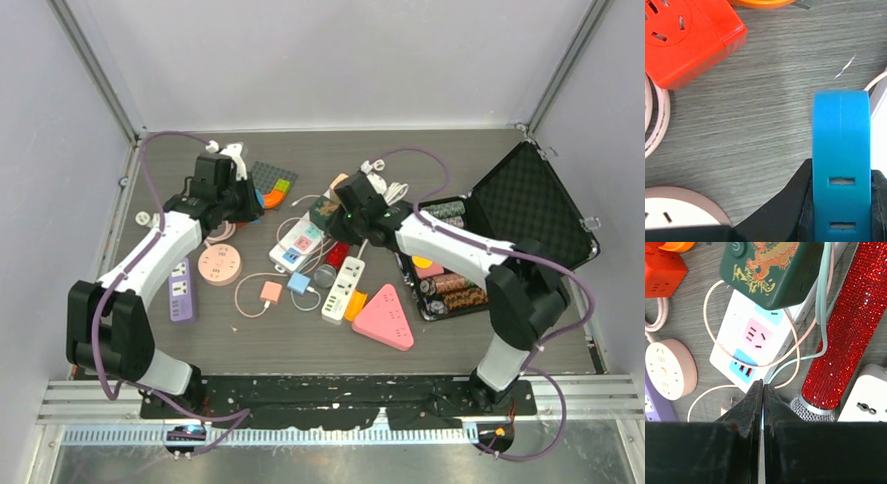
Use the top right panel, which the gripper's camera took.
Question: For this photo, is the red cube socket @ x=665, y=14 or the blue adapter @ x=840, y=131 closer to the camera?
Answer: Closer: the blue adapter

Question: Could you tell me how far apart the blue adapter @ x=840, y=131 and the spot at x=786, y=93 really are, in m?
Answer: They're about 0.183 meters apart.

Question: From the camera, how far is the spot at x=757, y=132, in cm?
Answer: The depth is 28.1 centimeters.

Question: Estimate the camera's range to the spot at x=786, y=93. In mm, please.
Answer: Estimated at 281 millimeters.

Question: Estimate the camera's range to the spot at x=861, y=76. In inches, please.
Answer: Roughly 11.2 inches.

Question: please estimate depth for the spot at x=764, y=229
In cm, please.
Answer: Estimated at 8.3 centimeters.

